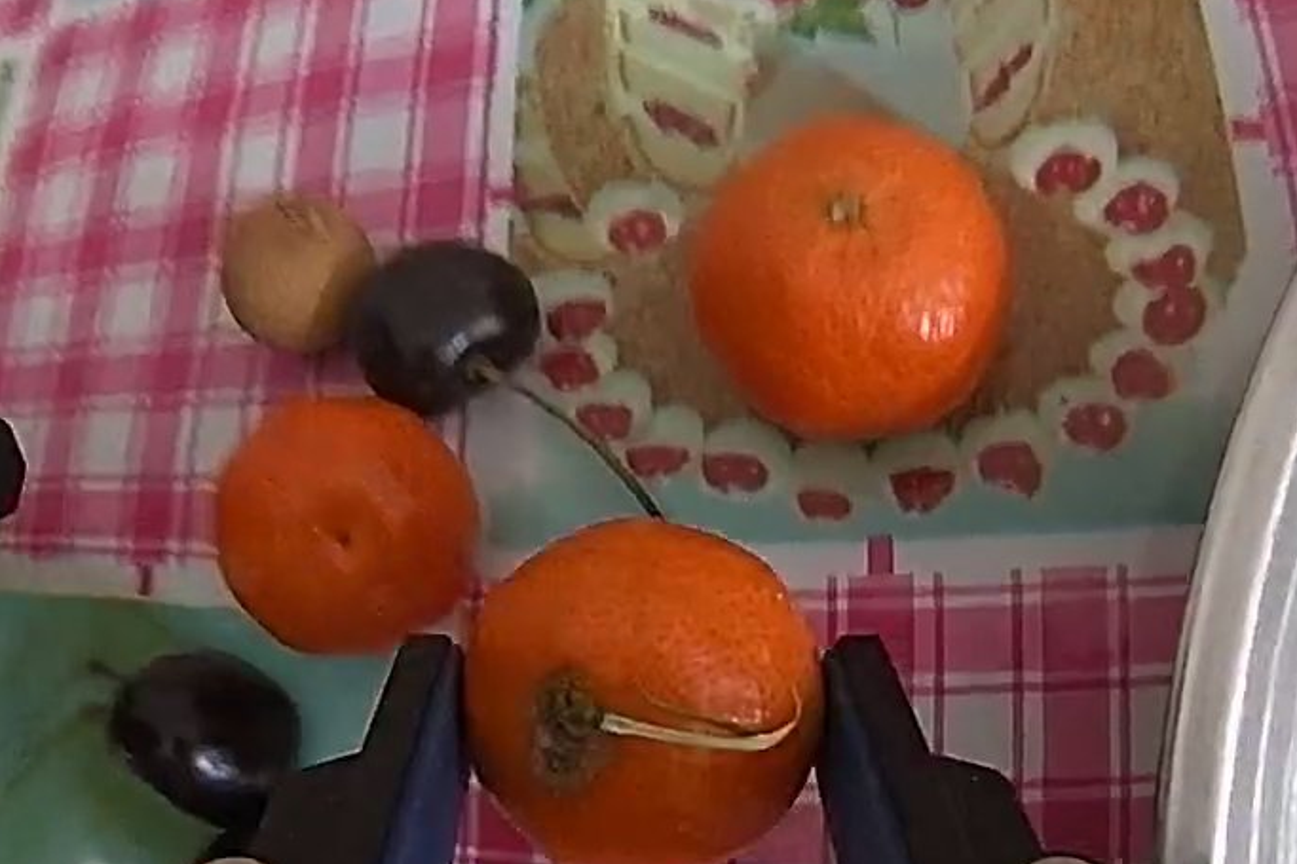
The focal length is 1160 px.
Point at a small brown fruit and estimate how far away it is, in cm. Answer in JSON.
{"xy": [293, 253], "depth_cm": 16.9}
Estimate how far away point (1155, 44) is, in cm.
15.8
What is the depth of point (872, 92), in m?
0.17
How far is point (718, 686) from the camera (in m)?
0.10
